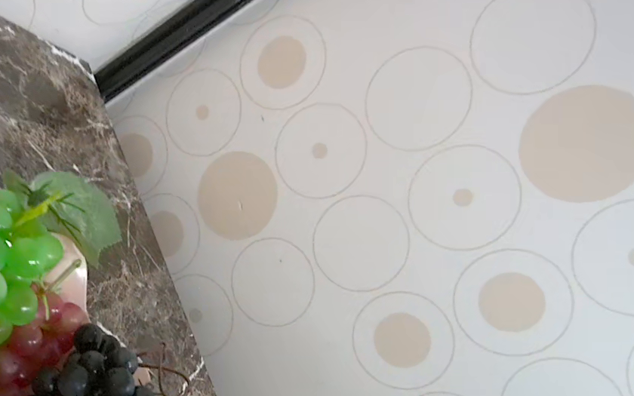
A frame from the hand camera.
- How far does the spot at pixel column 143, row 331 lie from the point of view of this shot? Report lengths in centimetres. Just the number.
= 46.5
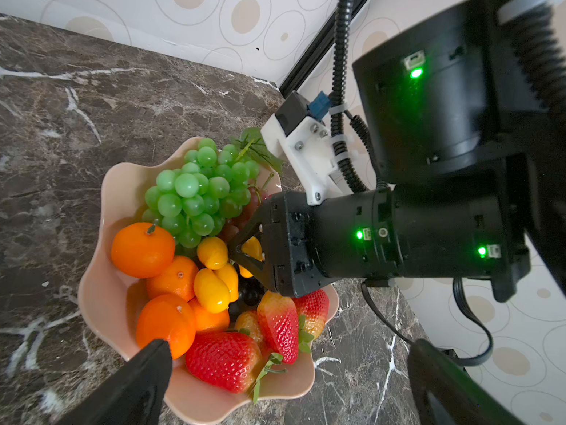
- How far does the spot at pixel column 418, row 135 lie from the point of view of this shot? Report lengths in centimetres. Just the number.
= 10.7
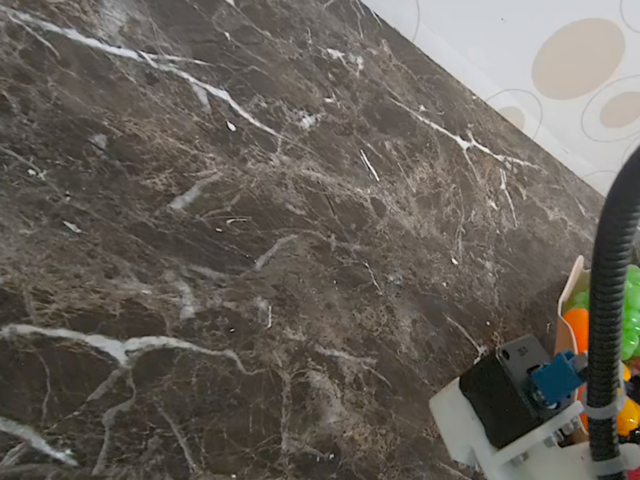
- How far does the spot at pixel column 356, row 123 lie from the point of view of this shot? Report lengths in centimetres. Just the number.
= 43.7
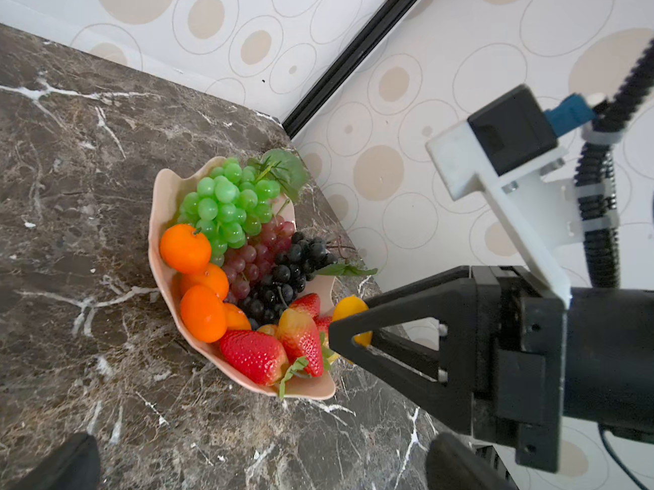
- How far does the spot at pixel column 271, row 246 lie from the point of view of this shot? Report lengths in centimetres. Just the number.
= 38.3
